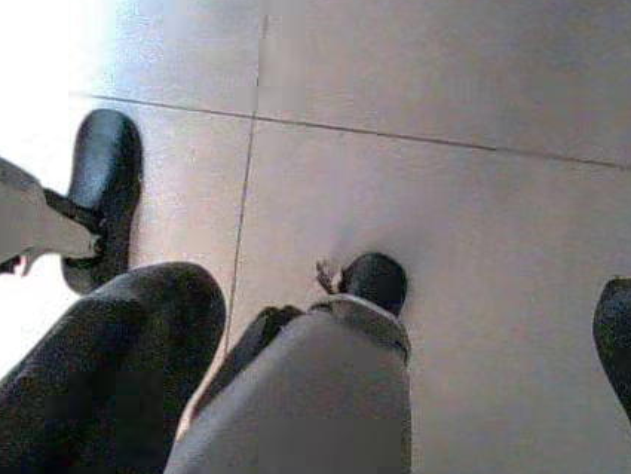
the point at 288,237 z distance from camera	62.1 centimeters
measured distance the point at 619,324 to the point at 288,237	53.6 centimeters
the point at 285,8 z-depth	59.4 centimeters
range offset the point at 342,119 behind the point at 619,324	51.1 centimeters
depth diff the point at 97,100 - the point at 110,366	56.3 centimeters
depth to the point at 131,121	62.8 centimeters
spatial distance the point at 342,119 to the point at 97,100	25.3 centimeters
